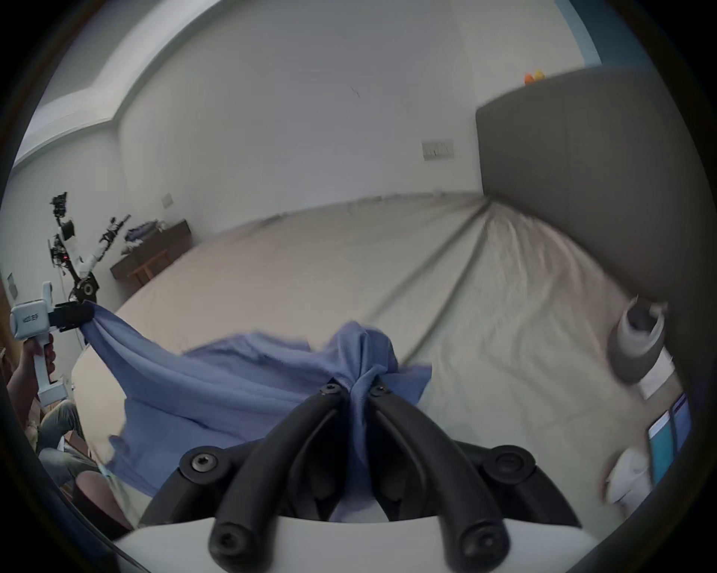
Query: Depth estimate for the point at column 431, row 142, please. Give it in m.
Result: 0.941 metres, roughly.
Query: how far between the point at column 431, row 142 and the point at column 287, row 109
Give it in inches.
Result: approx 33.5 inches
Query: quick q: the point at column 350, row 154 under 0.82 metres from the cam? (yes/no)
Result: No
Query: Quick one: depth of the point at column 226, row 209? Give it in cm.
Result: The camera is 131.7 centimetres from the point at column 226, row 209.
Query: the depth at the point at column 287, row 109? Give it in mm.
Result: Roughly 906 millimetres.
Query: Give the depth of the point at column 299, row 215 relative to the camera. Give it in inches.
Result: Close to 44.8 inches.
